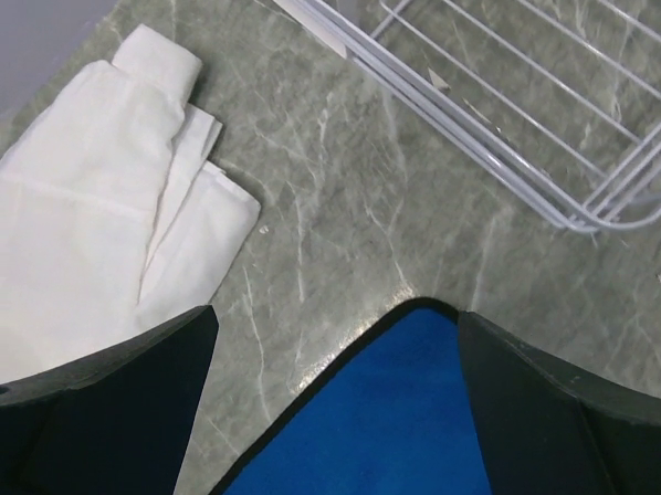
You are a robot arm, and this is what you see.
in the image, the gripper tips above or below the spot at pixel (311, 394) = above
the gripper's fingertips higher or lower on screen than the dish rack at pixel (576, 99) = lower
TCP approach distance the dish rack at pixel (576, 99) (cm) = 20.7
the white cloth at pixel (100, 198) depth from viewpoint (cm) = 35.7
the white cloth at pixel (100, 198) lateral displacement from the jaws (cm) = left: 20.7
